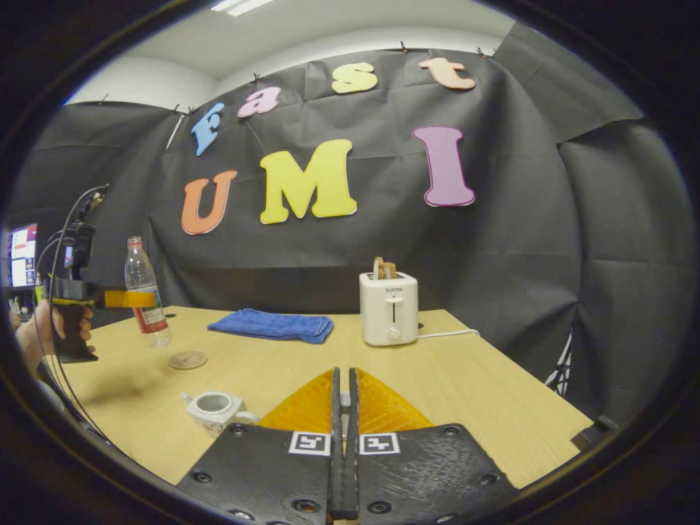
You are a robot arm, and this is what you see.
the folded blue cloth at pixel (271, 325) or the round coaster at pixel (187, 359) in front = round coaster
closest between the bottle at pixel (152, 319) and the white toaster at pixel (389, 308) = bottle
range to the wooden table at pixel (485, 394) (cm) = 24
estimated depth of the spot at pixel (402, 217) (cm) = 66
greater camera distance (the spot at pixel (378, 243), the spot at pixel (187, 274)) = spot at pixel (187, 274)
